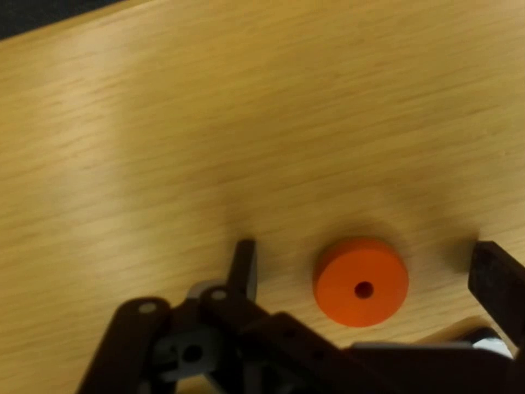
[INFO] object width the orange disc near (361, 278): 36 millimeters
